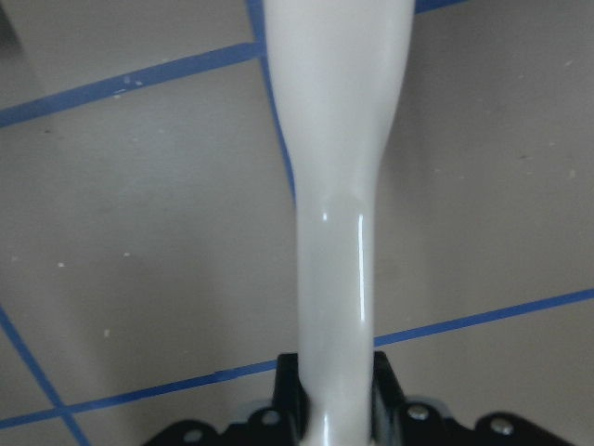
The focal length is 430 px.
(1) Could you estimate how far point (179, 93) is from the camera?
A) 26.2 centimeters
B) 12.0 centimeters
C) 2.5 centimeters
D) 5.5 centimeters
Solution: A
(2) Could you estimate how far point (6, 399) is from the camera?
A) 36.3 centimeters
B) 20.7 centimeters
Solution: A
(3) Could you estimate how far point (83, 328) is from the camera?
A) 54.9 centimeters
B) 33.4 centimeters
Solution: B
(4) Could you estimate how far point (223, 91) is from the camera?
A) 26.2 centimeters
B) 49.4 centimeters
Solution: A
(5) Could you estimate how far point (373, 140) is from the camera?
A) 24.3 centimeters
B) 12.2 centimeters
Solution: B
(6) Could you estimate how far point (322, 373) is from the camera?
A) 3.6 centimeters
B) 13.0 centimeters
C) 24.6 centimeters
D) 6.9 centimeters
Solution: B
